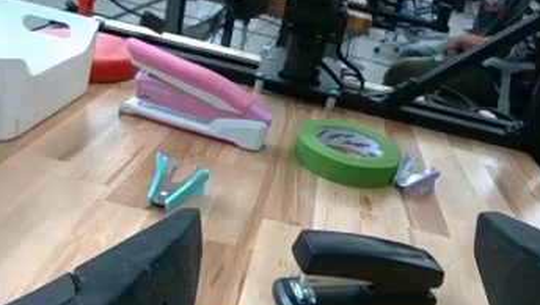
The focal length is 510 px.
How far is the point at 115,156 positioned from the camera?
1.601 ft

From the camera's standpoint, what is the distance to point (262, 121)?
22.05 inches

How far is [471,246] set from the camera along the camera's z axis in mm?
470

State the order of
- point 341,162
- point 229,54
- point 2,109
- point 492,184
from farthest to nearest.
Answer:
point 229,54, point 492,184, point 341,162, point 2,109

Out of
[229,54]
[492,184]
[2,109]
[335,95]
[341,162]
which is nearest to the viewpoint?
[2,109]

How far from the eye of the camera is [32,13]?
60.3 cm

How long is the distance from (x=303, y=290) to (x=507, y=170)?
0.45 meters

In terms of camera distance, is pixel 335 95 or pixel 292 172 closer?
pixel 292 172

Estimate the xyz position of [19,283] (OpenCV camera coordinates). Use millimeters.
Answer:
(-153, 81, 319)

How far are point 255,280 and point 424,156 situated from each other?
37.0cm

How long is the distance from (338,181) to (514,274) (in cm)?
44.7

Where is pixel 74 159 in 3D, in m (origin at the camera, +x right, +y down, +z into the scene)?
(-0.175, 0.007, 0.466)

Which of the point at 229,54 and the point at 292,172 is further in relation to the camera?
the point at 229,54

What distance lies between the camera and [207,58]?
0.79 meters

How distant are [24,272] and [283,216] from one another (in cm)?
20.9

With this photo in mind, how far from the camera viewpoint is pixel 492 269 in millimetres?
97

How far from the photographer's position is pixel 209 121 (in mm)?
571

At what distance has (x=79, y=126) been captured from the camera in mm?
531

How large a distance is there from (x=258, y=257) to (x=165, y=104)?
25.3 centimetres

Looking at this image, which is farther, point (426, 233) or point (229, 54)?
point (229, 54)

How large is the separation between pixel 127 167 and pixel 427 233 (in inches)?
11.30

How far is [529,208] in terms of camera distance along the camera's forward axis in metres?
0.58

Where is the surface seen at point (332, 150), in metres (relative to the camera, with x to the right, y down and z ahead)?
(0.068, -0.002, 0.550)
